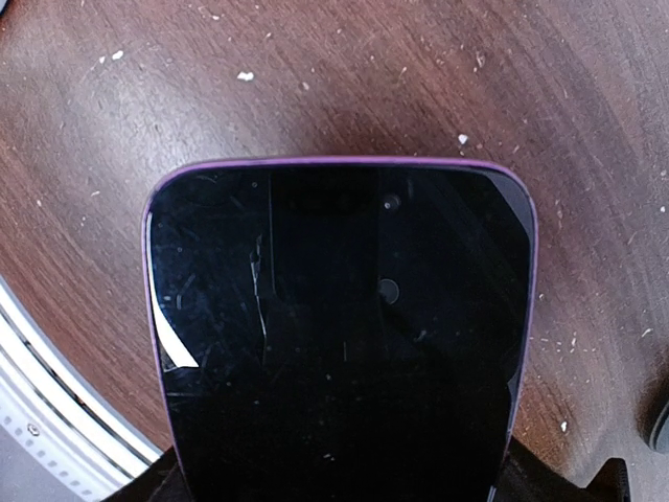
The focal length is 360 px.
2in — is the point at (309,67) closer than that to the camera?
No
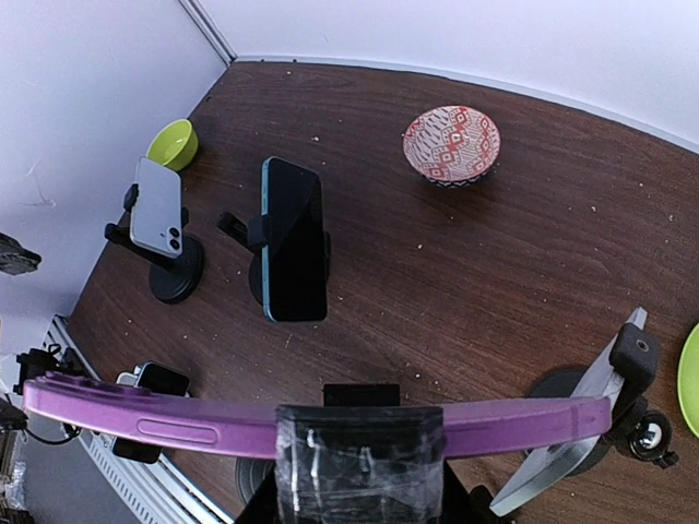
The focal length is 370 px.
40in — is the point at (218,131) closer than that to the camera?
Yes
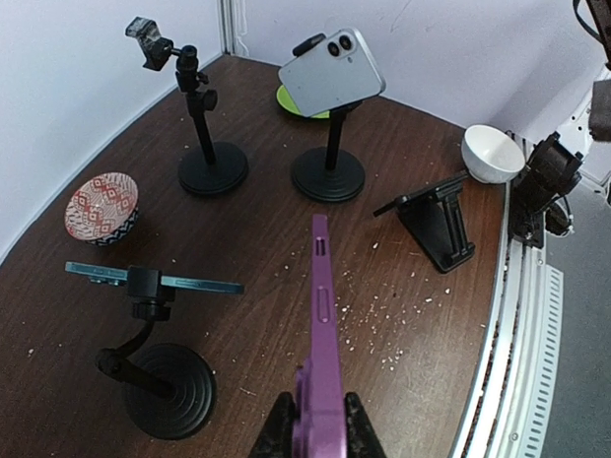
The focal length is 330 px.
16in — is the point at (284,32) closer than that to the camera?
No
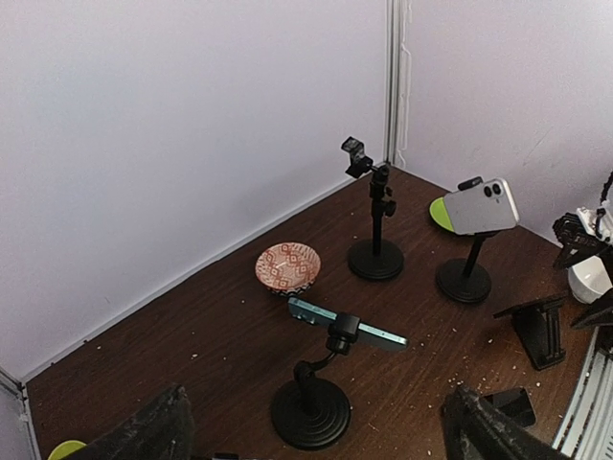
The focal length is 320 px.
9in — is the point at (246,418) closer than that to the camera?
No
